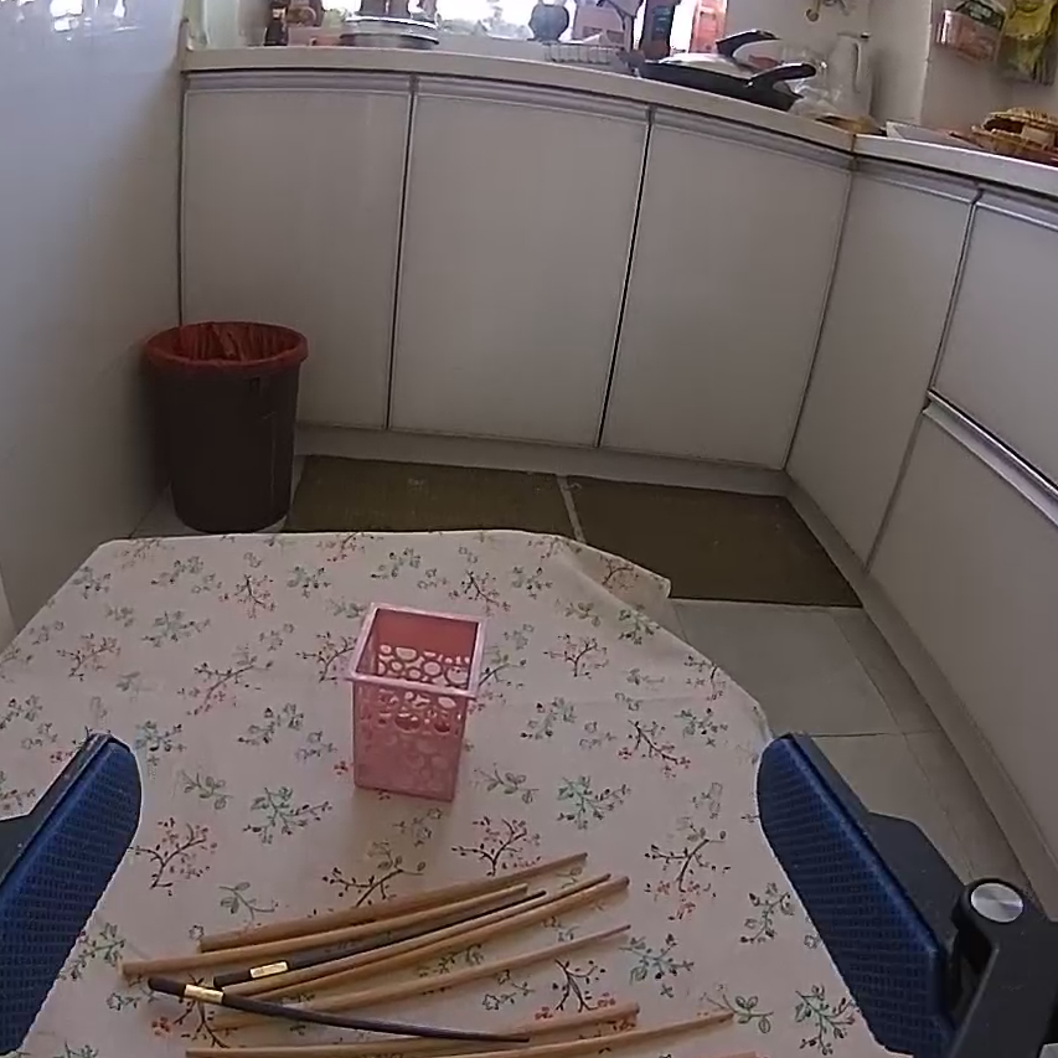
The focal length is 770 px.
<question>Which way does the pink lattice holder located at (x=393, y=737) have to go in the picture to reach the black chopstick located at (x=159, y=982)? Up or down?</question>
<answer>Down</answer>
<question>width of the pink lattice holder located at (x=393, y=737) less than 9 cm?</question>
<answer>Yes</answer>
<question>To place the black chopstick located at (x=159, y=982) at the pink lattice holder located at (x=393, y=737), which direction across the image would it travel, left or right?</question>
<answer>Right</answer>
<question>In this image, would the black chopstick located at (x=159, y=982) be right or left of the wooden chopstick located at (x=469, y=888)?</question>
<answer>Left</answer>
